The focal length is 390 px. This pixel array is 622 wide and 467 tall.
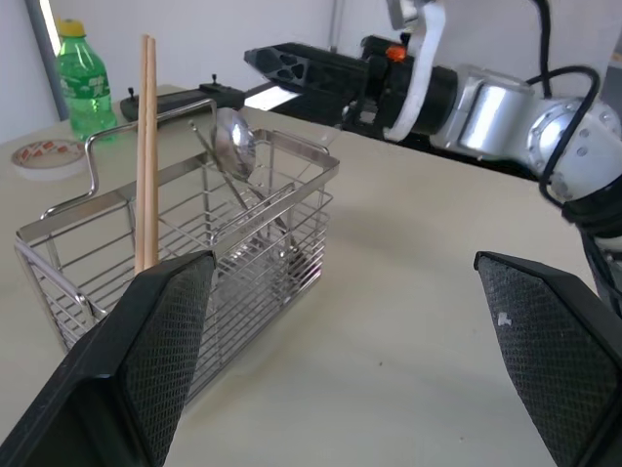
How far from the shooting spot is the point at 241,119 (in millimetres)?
256

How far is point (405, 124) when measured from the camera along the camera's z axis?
0.24 m

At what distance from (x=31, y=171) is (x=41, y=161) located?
0.151 ft

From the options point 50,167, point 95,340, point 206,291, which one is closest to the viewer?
point 95,340

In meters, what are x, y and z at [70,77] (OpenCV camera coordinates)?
(-0.326, -0.212, 0.521)

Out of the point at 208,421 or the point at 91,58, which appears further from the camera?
the point at 91,58

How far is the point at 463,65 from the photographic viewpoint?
24.9 centimetres

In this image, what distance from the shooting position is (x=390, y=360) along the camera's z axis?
1.049ft

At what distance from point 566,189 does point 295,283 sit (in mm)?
223

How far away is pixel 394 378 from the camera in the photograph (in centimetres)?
30.7

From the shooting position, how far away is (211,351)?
30.0 centimetres

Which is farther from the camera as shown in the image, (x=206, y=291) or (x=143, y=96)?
(x=143, y=96)

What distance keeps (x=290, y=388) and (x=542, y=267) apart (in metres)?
0.25

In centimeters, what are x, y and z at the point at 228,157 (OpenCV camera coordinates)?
(-5.5, -5.1, 26.2)

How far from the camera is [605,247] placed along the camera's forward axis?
252 mm

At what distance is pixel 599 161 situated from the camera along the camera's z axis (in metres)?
0.23

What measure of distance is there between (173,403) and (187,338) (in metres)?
0.01

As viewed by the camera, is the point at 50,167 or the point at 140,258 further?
the point at 50,167

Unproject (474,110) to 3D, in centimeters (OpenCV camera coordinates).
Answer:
(10.1, -7.6, 24.0)

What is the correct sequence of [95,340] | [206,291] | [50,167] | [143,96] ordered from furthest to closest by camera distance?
[50,167] → [143,96] → [206,291] → [95,340]

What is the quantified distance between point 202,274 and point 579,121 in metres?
0.24

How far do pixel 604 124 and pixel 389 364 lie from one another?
8.78 inches

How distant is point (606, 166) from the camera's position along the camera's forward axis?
23.3cm
